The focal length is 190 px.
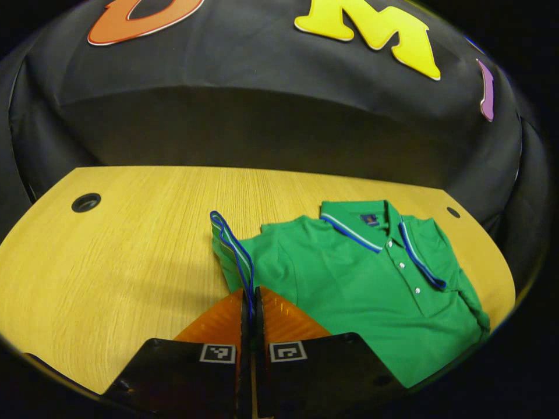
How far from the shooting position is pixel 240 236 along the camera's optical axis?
0.712ft

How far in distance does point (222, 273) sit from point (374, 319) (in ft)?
0.598

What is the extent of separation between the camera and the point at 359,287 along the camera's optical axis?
186 millimetres

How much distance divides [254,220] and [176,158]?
7.19 inches

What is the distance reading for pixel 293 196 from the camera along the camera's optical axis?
0.983 ft

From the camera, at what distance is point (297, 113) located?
0.848ft

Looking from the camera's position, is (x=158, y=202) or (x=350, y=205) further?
(x=350, y=205)

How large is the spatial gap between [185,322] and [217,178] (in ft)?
0.801

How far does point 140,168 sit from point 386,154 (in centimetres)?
50.4

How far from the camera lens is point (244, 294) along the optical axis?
0.125 metres

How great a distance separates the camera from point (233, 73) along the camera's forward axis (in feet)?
0.628

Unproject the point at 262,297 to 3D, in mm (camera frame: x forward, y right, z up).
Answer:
(123, -10, -74)

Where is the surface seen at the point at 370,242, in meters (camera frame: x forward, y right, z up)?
(0.229, 0.125, -0.049)

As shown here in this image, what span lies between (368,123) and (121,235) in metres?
0.444

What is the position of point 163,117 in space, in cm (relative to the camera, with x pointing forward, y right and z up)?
(20.8, -16.8, 16.2)

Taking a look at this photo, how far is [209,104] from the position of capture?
0.217m

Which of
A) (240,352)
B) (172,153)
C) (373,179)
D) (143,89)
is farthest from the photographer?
(373,179)

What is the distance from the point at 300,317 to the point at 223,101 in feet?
0.970

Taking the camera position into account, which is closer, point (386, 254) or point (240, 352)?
point (240, 352)

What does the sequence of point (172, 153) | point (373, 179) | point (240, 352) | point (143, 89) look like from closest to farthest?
point (240, 352) → point (143, 89) → point (172, 153) → point (373, 179)

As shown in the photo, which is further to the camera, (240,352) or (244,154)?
(244,154)

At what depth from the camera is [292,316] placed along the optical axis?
0.097 metres

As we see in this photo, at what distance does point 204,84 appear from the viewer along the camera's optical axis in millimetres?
193
